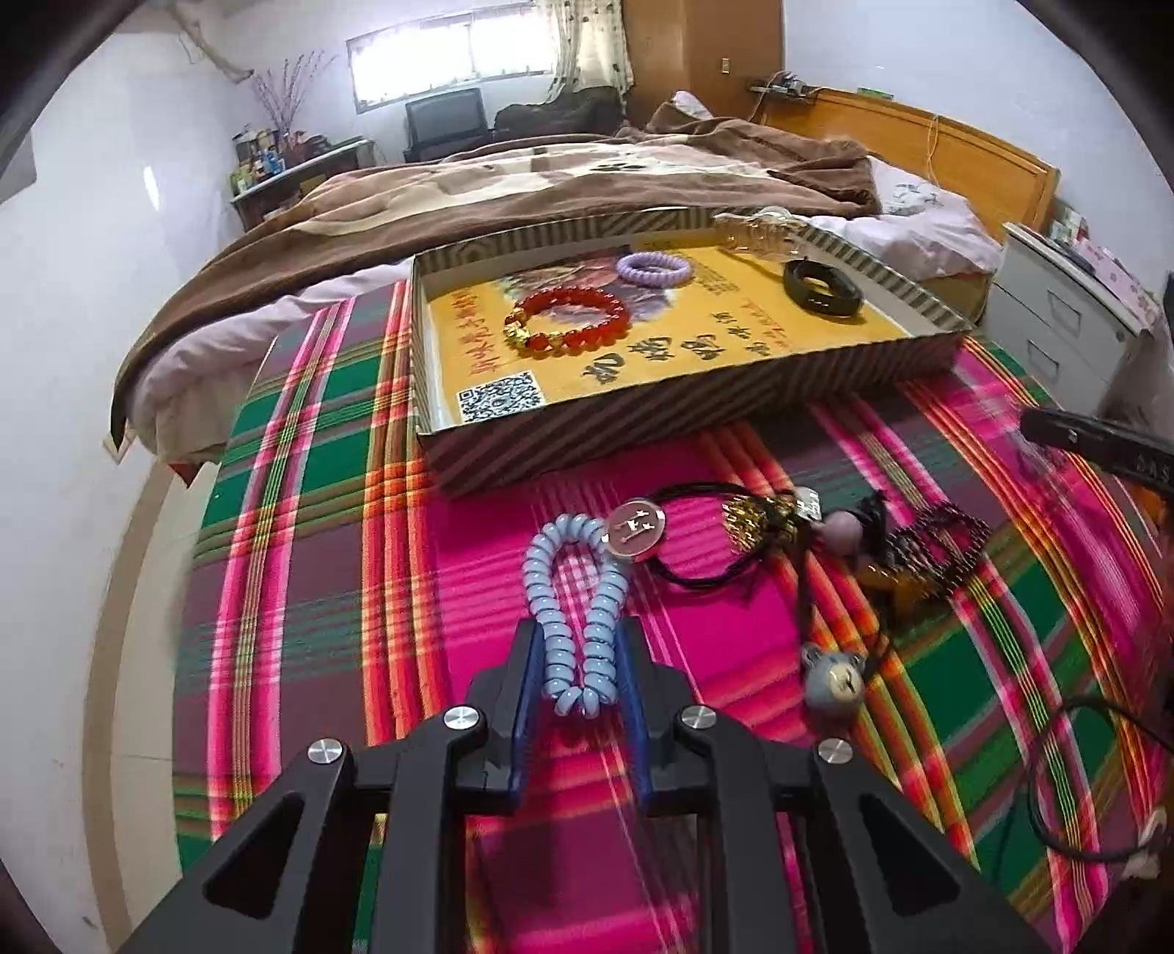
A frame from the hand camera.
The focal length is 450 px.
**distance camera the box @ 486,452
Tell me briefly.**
About 6.3 inches from the camera.

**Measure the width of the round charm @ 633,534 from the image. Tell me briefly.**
Something like 0.7 inches.

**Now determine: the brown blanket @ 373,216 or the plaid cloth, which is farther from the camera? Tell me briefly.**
The brown blanket, by depth.

